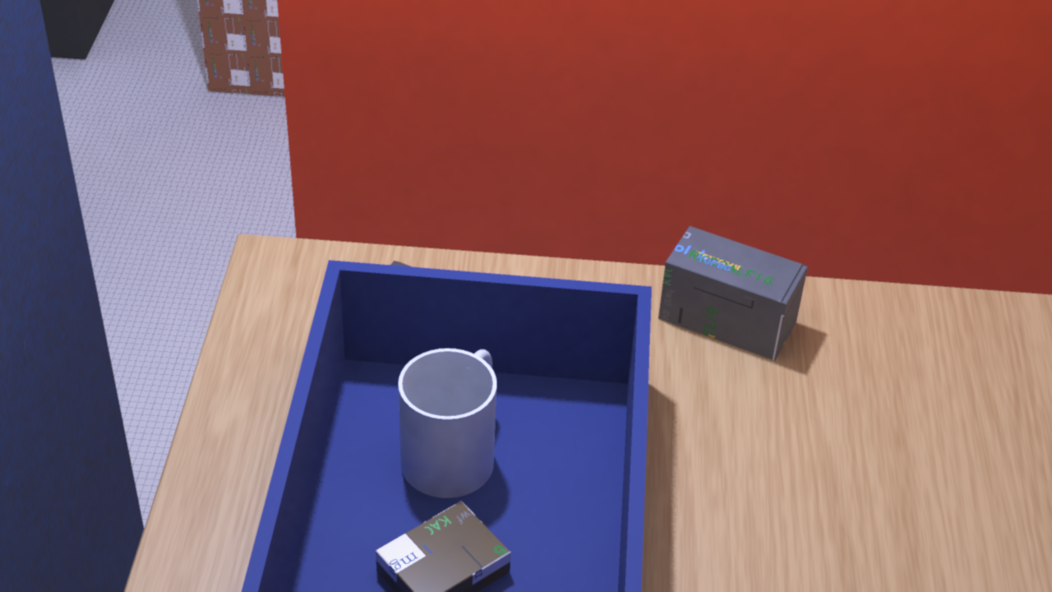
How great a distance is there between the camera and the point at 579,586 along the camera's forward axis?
1.35 metres

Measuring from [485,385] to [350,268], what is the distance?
0.562ft

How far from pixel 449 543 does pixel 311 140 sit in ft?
2.55

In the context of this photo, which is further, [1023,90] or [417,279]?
[1023,90]

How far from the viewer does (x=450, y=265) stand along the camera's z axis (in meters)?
1.65

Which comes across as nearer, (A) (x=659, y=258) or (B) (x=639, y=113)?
(B) (x=639, y=113)

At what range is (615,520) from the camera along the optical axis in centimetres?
140.8

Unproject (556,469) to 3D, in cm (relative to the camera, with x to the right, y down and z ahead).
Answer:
(2.8, 15.8, 144.9)

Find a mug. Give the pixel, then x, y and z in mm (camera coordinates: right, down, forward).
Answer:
(447, 441), at (-68, 126, 1369)

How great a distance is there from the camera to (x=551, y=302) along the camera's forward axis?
1.47m

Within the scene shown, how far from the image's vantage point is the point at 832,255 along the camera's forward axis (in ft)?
6.71

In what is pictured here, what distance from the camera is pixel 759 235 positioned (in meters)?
2.03

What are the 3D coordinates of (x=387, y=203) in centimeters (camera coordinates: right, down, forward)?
(-17.8, -11.9, 204.0)

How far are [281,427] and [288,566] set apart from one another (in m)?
0.19

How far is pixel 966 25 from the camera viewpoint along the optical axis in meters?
1.80

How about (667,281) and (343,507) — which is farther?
(667,281)

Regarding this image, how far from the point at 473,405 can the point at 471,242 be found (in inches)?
25.63

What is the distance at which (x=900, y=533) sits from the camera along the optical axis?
1412 mm
